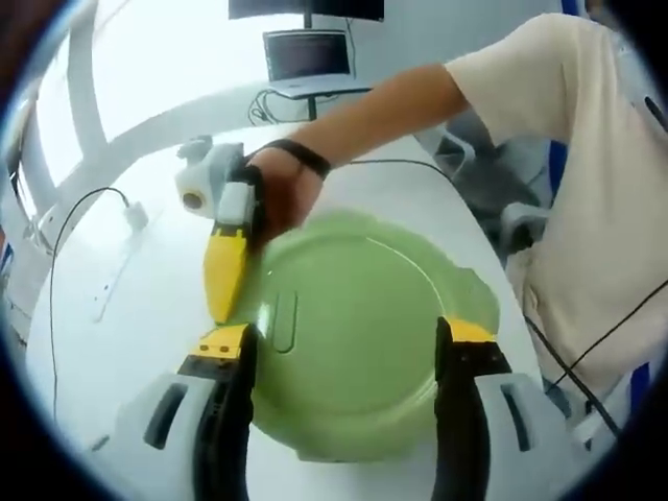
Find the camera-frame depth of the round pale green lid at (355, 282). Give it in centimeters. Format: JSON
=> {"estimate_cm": 14.4}
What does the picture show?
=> A person in a pale shirt holds a yellow-tipped gripper device beside a round green plastic object on a white table, with another gripper's jaws in the foreground.
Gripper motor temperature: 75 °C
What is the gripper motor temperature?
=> The gripper motor temperature is 75 °C.
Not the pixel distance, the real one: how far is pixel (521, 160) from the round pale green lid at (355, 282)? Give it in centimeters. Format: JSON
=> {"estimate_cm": 129.8}
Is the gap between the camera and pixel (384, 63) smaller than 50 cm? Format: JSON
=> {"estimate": false}
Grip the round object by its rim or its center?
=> Rim
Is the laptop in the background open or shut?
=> The laptop is open.
